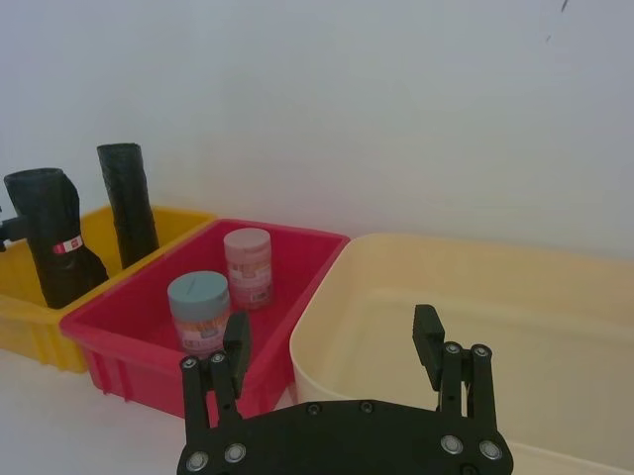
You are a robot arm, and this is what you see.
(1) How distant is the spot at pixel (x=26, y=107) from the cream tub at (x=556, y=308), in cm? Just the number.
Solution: 78
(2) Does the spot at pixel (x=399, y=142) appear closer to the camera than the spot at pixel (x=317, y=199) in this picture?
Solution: Yes.
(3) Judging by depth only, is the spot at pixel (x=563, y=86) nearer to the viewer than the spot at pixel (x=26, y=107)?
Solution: Yes.
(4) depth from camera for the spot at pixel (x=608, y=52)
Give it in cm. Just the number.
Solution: 33
